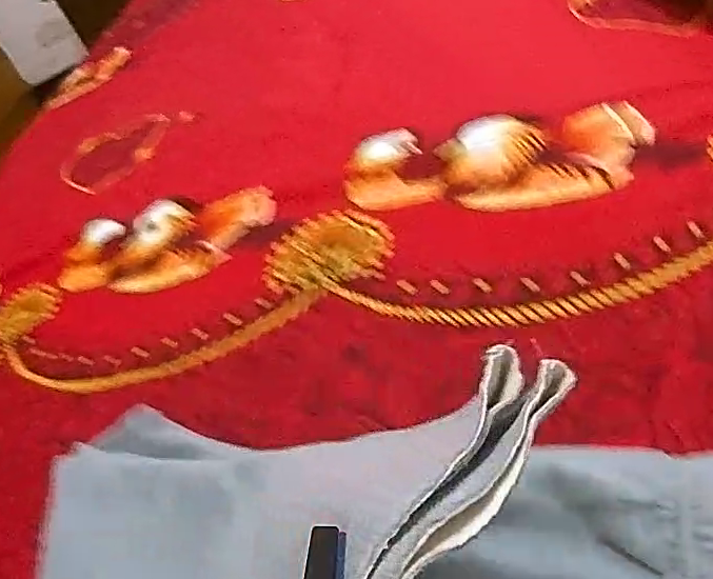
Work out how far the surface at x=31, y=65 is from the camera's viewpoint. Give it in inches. ~95.7 in
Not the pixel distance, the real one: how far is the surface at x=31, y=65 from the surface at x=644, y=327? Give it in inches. ~111.0 in
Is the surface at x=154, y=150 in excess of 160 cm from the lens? no
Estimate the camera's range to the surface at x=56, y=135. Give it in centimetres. ~85.7 cm
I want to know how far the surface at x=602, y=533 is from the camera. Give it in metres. ~0.215 m
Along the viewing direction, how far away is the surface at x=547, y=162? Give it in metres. ~0.399 m
